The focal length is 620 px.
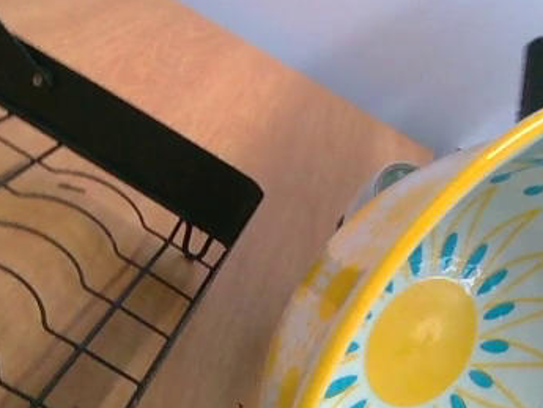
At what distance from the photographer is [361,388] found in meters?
0.13

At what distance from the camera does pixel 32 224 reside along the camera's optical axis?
1.131ft

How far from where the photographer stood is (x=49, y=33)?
55.6cm

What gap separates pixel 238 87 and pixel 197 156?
31.3cm

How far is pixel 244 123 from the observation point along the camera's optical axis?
0.60m

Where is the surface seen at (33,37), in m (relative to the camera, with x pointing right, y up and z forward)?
(-0.203, 0.142, 0.535)

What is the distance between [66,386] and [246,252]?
0.18 m

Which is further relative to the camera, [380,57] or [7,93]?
[380,57]

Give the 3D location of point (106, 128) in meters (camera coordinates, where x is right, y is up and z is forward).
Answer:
(-0.101, 0.046, 0.381)

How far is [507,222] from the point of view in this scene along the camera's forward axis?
0.13 meters

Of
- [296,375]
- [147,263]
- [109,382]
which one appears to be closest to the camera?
[296,375]

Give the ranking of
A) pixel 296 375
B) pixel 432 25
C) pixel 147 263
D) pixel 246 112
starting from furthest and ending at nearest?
pixel 432 25 → pixel 246 112 → pixel 147 263 → pixel 296 375

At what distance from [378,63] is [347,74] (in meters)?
0.04

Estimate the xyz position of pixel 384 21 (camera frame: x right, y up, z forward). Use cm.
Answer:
(14.7, 23.6, 81.2)

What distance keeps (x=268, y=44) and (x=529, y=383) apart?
29.60 inches

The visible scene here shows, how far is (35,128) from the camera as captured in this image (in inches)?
15.63

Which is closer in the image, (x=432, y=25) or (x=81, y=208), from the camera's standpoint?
(x=81, y=208)

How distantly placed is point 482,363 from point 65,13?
1.866ft

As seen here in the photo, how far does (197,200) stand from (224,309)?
0.07 meters

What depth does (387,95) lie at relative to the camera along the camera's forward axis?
85.4cm

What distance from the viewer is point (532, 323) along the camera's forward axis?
0.14 metres

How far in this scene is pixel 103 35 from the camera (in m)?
0.61
